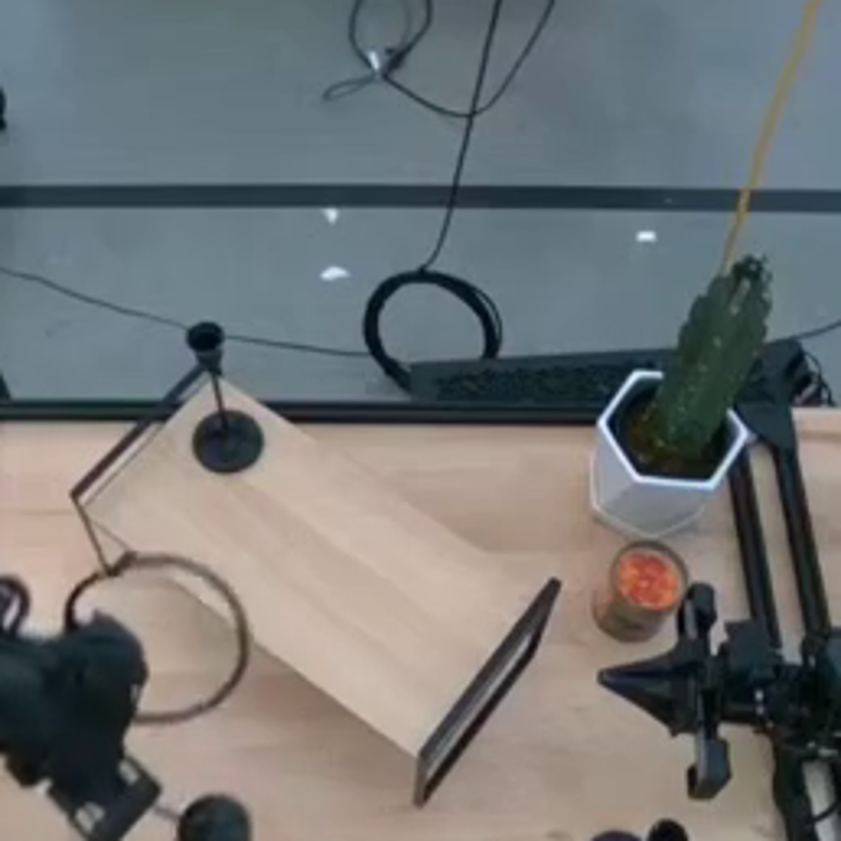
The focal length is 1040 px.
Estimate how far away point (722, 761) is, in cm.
80.7
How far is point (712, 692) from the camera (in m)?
0.870
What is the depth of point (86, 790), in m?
0.635
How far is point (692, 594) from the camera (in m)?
0.891
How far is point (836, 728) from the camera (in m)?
0.850
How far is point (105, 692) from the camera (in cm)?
57.1
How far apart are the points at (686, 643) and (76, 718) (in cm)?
53.3
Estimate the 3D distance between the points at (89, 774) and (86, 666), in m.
0.113
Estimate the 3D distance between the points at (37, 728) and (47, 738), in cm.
0.7
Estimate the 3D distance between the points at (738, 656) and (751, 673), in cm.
1.6
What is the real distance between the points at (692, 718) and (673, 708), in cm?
2.8
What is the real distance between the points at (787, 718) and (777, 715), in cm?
0.9
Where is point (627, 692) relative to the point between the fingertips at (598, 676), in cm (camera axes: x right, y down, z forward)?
2.3, 1.3, -0.7
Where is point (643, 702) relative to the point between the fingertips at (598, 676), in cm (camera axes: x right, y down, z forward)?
3.8, 2.2, -0.3
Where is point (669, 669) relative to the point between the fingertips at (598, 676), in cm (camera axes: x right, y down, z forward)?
5.7, -0.7, -1.1
